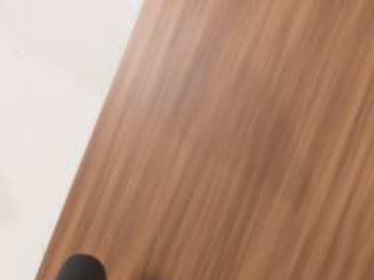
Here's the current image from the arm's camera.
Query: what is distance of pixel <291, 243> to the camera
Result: 0.127 metres from the camera.
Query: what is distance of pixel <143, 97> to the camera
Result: 0.131 metres from the camera.
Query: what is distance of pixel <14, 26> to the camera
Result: 0.136 metres from the camera.
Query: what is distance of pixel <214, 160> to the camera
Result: 0.129 metres from the camera.
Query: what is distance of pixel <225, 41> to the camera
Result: 0.130 metres from the camera.
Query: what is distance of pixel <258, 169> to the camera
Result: 0.128 metres from the camera.
